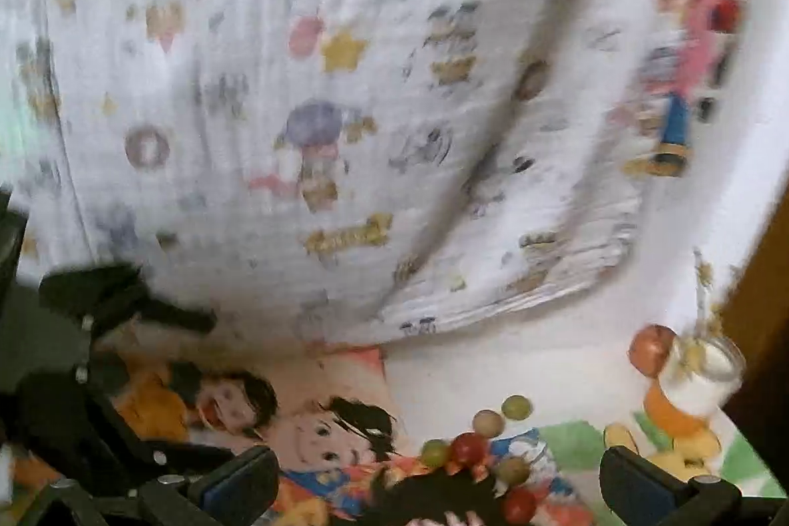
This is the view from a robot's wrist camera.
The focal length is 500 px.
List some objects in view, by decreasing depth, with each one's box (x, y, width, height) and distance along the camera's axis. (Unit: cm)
1. white glass jar: [645, 337, 100, 101], 46.9 cm
2. red grape: [451, 432, 38, 35], 42.0 cm
3. red grape: [502, 487, 36, 38], 38.6 cm

